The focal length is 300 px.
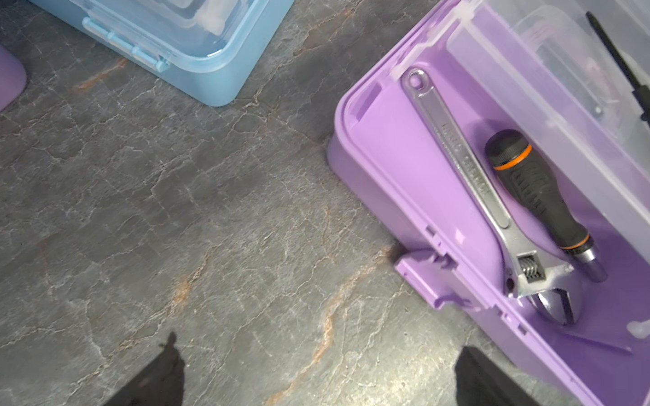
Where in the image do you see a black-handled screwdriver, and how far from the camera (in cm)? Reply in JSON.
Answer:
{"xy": [533, 190], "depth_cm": 26.1}

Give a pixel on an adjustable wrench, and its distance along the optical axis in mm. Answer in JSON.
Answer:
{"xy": [472, 180], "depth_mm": 275}

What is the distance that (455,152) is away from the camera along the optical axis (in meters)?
0.275

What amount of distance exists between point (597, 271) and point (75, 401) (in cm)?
41.1

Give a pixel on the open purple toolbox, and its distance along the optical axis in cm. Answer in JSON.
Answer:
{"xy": [407, 147], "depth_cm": 27.4}

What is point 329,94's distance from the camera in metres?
0.271

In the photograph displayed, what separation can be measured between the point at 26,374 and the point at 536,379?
38.5 centimetres

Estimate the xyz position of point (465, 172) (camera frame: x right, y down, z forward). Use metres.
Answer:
(0.123, -0.026, 0.275)

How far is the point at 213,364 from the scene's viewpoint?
0.221 metres

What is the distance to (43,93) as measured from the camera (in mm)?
221

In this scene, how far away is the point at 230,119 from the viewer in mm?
249

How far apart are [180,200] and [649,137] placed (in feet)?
1.180

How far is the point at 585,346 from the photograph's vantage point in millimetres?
248

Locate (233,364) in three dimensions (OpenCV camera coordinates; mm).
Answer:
(-68, 110, 224)

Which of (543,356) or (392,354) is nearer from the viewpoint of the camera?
(543,356)

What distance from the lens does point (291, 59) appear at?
0.268m

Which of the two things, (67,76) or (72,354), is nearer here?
(72,354)

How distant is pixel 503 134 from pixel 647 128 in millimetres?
93

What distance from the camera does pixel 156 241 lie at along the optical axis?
0.736ft
